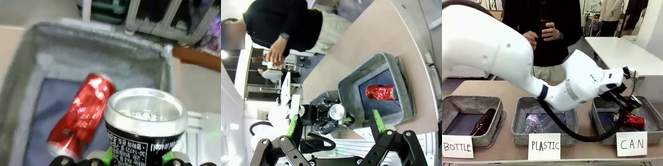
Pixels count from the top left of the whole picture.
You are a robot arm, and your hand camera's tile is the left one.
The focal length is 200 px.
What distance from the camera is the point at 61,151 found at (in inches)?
9.13

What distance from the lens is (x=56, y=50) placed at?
313 mm

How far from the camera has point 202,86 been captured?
148.0 centimetres

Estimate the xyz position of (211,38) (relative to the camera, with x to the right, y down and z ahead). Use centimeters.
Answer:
(95.6, -44.1, 167.7)

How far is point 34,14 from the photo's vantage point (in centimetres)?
151.5

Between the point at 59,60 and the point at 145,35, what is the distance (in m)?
1.375

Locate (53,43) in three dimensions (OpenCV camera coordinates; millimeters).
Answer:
(-91, -63, 302)

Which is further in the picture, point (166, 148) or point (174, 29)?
point (174, 29)

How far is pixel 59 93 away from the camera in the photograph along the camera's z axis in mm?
322

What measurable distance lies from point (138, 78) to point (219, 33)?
5.730 feet

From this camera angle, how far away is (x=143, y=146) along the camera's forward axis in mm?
94

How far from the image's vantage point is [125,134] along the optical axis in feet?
0.314

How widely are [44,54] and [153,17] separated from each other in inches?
51.79

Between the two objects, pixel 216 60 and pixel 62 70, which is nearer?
pixel 62 70

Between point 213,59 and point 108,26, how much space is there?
95.6 cm

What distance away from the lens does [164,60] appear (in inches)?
11.35

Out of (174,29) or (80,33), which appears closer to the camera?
(80,33)
